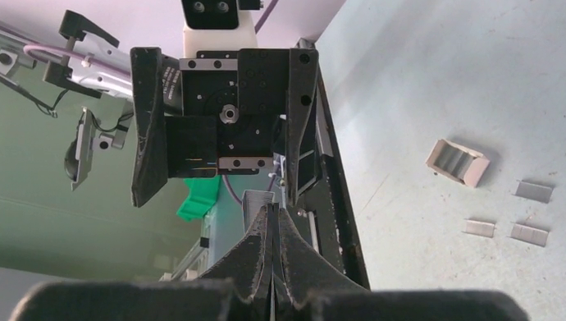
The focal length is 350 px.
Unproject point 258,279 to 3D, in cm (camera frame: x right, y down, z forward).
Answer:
(-0.5, 2.5, 7.3)

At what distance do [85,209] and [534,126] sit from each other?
1.793m

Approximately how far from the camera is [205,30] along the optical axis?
0.276 m

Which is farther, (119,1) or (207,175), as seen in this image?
(119,1)

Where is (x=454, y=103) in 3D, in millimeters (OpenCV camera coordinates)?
(187, -62, 389)

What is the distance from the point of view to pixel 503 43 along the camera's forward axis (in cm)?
36.1

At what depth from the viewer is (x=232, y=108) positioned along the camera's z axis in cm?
28.3

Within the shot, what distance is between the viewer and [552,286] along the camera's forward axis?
0.257 meters

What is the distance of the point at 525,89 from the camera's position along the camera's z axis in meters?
0.325

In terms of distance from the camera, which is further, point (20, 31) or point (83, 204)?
point (83, 204)

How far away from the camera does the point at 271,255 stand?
0.293 ft

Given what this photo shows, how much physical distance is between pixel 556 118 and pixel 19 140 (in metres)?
1.696

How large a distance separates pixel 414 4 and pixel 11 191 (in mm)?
1778

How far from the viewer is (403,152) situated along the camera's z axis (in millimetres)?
435

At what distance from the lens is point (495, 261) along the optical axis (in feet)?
0.976

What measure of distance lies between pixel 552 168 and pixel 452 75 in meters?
0.160

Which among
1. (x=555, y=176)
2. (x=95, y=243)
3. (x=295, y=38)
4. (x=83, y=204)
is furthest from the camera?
(x=95, y=243)

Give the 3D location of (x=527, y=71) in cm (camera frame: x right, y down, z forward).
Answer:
(22.4, -8.2, 32.9)

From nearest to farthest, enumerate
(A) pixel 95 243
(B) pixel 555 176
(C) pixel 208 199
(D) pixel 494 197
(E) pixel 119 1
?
(B) pixel 555 176 < (D) pixel 494 197 < (E) pixel 119 1 < (C) pixel 208 199 < (A) pixel 95 243

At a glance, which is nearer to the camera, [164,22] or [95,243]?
[164,22]

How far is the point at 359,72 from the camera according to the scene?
22.64 inches

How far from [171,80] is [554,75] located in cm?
32.5

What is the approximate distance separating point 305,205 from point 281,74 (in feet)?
1.142
